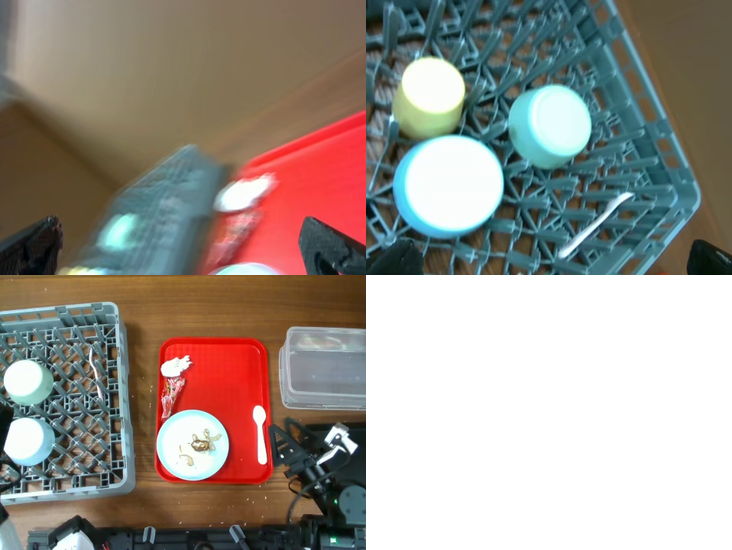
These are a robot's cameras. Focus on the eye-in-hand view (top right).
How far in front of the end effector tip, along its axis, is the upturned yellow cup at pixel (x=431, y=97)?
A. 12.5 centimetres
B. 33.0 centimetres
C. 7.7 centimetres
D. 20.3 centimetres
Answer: D. 20.3 centimetres
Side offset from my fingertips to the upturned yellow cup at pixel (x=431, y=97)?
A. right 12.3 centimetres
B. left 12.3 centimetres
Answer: B. left 12.3 centimetres
